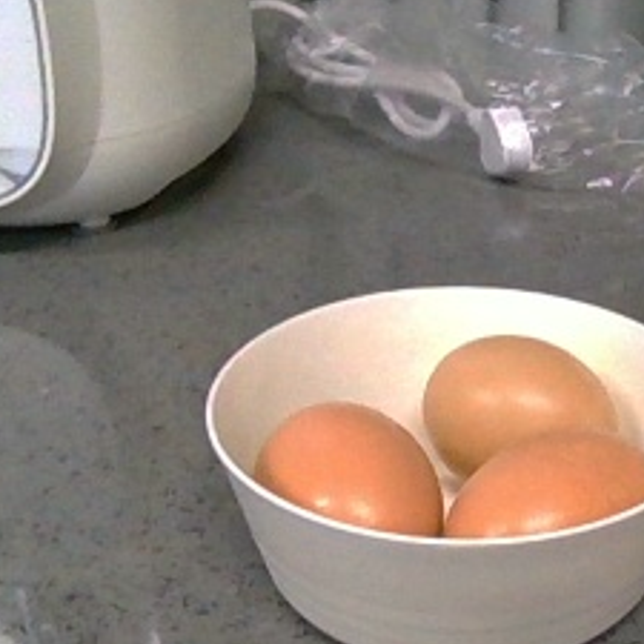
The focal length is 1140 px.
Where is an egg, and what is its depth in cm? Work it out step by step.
Position in the image: (347, 462)
Edge pixels: (270, 436), (441, 493)
Apparent size = √((441 - 270)² + (493 - 436)²) = 180 px
Physical size ≈ 4.3 cm
Depth = focal length · physical size / apparent size = 1140 · 4.3 / 180 = 27.2 cm
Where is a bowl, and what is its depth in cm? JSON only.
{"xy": [416, 602], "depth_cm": 23.5}
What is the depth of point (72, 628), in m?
0.27
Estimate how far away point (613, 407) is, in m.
0.30
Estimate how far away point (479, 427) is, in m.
0.29
